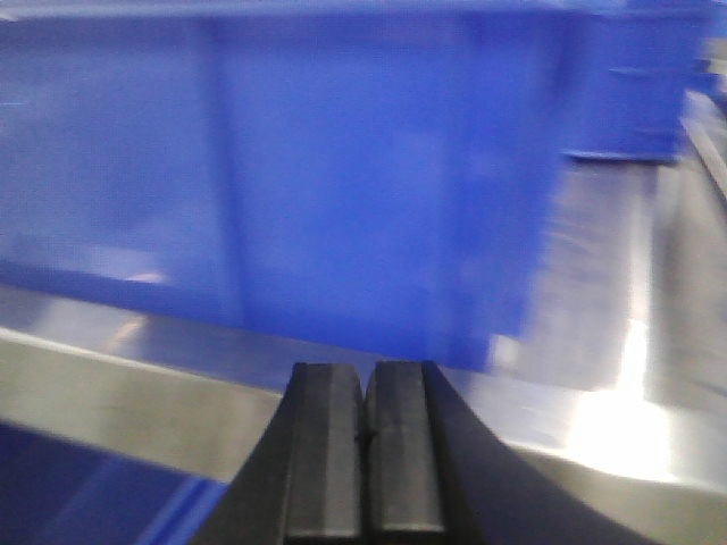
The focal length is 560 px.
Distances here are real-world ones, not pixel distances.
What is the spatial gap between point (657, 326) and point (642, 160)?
29.9cm

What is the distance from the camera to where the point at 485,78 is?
7.27 inches

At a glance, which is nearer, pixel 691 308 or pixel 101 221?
pixel 101 221

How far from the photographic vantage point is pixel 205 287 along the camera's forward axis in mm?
266

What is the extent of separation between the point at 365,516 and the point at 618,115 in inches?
21.04

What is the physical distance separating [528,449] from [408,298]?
0.072 m

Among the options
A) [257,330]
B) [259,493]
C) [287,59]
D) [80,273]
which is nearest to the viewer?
[259,493]

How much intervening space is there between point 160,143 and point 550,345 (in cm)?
20.5

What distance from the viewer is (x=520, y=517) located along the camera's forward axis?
2.53 inches

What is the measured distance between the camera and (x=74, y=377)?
25.5 centimetres

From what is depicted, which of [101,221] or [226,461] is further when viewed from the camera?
[101,221]

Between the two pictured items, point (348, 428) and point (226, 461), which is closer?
point (348, 428)

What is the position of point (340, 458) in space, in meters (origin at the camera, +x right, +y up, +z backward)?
(-0.003, -0.030, -0.083)

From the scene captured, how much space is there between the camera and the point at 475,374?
0.217 metres

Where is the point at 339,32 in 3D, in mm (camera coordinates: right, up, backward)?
(-8, 76, -192)

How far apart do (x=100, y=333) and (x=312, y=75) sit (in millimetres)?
155

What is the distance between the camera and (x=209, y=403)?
228 mm

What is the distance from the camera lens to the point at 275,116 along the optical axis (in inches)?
8.57

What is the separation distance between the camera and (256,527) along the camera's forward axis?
68 millimetres

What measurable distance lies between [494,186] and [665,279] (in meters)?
0.190

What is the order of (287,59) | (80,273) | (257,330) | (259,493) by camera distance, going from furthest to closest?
(80,273)
(257,330)
(287,59)
(259,493)

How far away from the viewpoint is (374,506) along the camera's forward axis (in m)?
0.076

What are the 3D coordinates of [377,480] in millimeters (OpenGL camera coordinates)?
(2, -32, -80)
